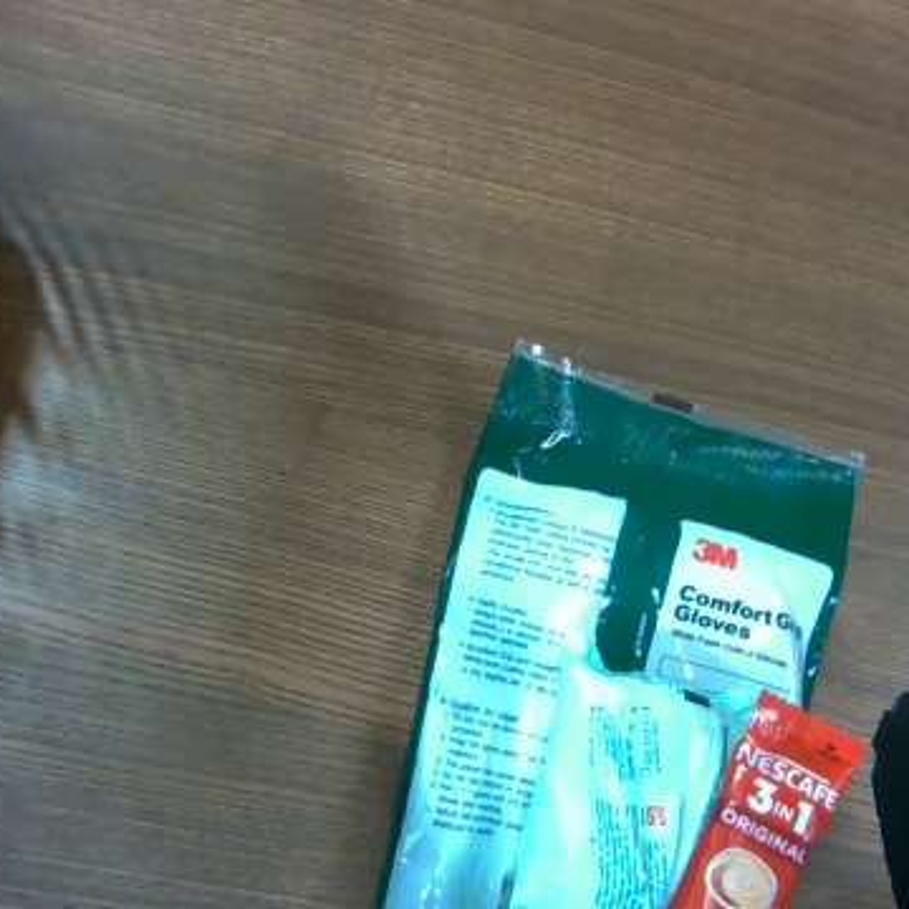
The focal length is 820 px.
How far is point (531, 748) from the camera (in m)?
0.26
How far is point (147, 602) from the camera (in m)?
0.27
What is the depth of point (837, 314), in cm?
33.1
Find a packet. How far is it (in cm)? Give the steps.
Position in the image: (796, 758)
Opposite edges: (721, 801), (811, 846)
Apparent size = √((811 - 721)² + (846 - 801)²) = 101 px
True size ≈ 2.7 cm
Distance = focal length × true size / apparent size = 820 × 2.7 / 101 = 21.9 cm
